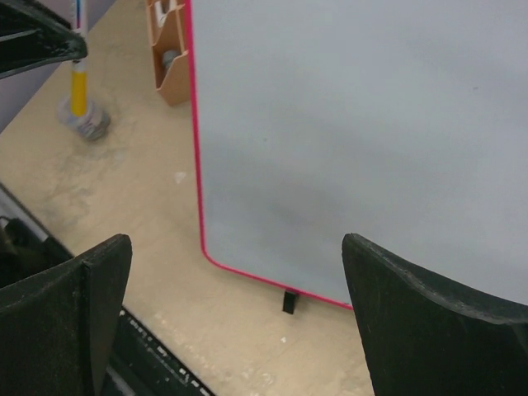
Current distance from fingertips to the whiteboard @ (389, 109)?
6 inches
